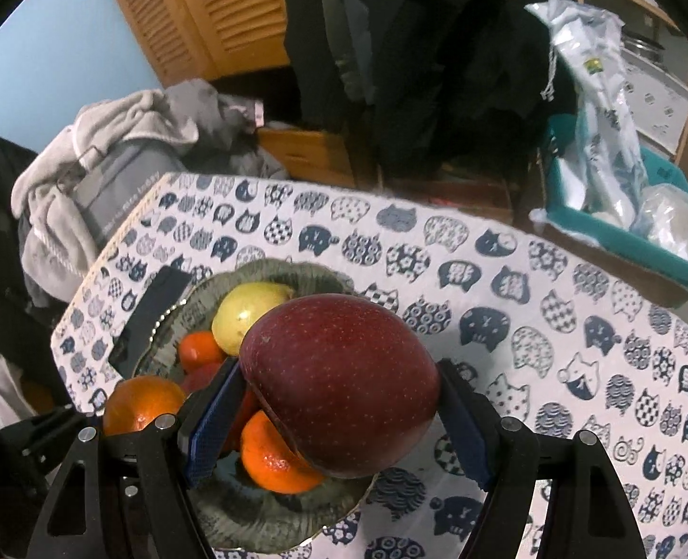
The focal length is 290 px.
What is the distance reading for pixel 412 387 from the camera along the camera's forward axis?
8.6 cm

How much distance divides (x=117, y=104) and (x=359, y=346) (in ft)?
2.133

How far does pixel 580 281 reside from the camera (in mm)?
202

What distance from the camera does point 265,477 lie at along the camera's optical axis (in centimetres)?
14.9

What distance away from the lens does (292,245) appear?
31.8 centimetres

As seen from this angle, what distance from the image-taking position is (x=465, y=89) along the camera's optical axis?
39.1cm

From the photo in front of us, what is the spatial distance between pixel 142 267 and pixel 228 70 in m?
0.613

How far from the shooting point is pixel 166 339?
0.954 feet

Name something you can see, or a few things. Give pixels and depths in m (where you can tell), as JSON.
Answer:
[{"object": "teal bin", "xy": [622, 237]}, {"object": "dark red apple", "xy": [341, 385], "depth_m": 0.080}, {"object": "large orange", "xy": [143, 404], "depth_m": 0.115}]

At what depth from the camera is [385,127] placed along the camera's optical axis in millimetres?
427

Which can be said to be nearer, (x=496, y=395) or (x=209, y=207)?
(x=496, y=395)

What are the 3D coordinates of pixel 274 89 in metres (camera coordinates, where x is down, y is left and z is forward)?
(-0.599, 0.215, 0.768)

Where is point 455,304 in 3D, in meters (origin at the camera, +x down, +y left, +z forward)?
(0.020, -0.091, 0.227)

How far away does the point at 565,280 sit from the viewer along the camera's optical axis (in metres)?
0.207

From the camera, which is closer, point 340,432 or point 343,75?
point 340,432

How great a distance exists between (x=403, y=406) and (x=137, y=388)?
136 millimetres

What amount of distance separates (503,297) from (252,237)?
0.913 feet

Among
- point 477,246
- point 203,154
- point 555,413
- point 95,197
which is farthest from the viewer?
point 203,154
